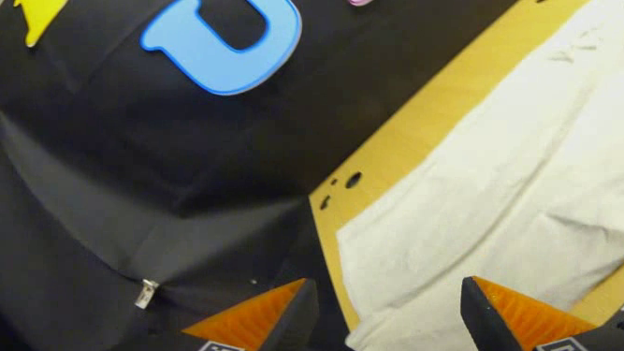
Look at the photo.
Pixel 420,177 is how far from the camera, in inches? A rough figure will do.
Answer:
Pixel 420,177 sits about 20 inches away.
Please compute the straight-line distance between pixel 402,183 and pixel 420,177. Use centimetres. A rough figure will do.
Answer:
Estimated: 4 centimetres.
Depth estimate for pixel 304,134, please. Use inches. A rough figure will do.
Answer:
The camera is 28 inches from pixel 304,134.
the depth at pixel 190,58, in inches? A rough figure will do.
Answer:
Estimated at 22 inches.
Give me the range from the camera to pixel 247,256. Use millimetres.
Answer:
754 millimetres.
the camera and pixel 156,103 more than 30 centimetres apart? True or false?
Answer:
True
